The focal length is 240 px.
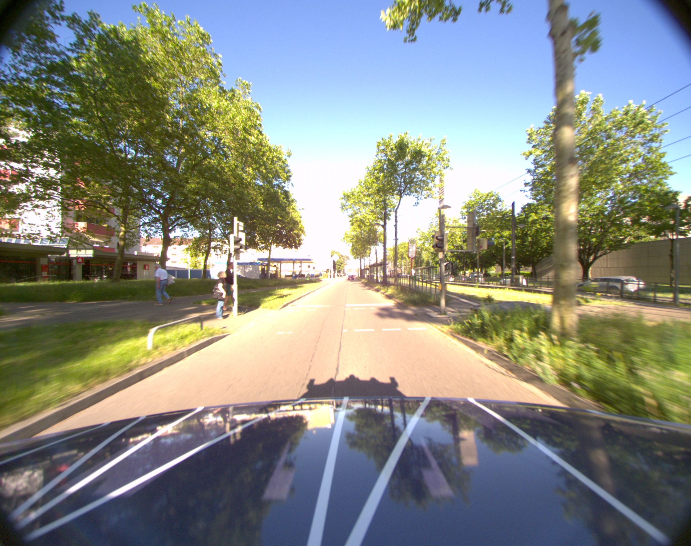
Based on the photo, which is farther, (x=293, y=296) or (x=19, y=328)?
(x=293, y=296)

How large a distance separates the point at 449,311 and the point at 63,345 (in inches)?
444

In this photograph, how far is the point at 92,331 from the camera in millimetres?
5896

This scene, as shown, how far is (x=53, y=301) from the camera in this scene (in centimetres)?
1122

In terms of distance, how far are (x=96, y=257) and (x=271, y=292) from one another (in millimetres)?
28020

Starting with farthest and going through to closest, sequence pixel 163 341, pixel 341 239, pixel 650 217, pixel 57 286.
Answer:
pixel 341 239 > pixel 650 217 > pixel 57 286 > pixel 163 341

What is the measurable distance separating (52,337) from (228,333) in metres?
3.64

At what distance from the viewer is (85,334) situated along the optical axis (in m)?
5.73

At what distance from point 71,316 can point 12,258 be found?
88.2 feet

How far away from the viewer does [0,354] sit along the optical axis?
4464 millimetres

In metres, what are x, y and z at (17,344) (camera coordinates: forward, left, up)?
(4.94, 6.70, -1.40)

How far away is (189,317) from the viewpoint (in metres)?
8.49

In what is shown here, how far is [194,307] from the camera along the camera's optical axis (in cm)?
1068

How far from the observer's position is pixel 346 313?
1035 cm

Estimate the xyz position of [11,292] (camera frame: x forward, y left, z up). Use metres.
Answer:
(12.88, 17.80, -0.91)

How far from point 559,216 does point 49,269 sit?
4083cm

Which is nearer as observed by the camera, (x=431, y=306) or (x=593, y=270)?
(x=431, y=306)

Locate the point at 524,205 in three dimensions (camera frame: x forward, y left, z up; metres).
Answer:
(38.52, -28.23, 11.19)

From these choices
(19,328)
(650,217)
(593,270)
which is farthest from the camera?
(593,270)

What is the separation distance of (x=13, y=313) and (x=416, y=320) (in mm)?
14730

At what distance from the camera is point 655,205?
23.7 metres

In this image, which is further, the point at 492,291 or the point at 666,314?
the point at 492,291

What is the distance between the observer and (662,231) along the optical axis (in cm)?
2327
